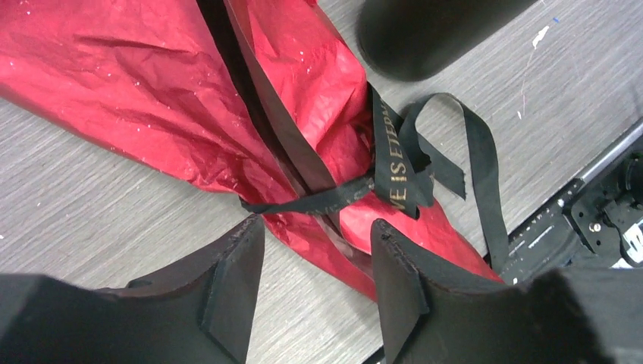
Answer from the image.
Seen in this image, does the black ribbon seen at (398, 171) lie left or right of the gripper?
right
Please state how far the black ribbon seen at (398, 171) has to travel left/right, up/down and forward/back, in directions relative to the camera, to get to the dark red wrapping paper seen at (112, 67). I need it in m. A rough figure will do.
left: 0.19, then up: 0.07, then forward: 0.03
